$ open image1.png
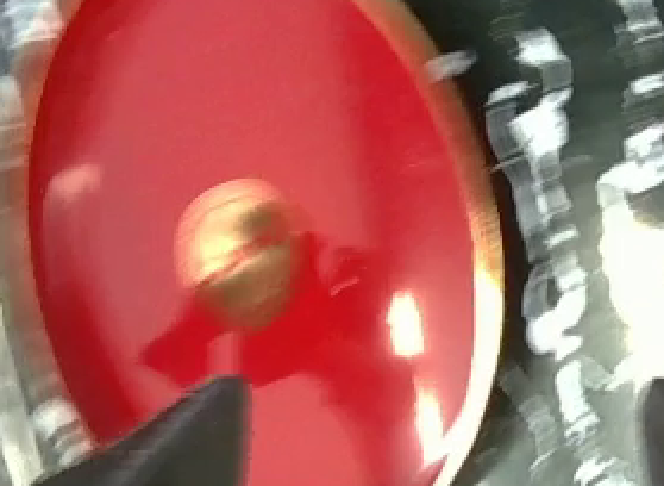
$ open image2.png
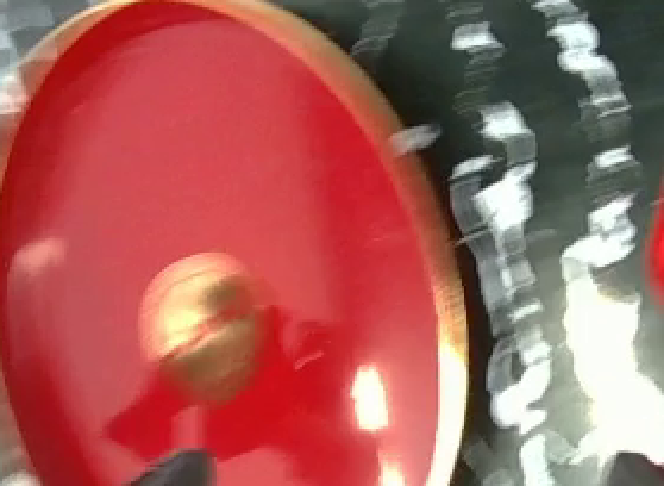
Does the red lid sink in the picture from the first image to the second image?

yes

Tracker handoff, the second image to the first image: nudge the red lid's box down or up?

up

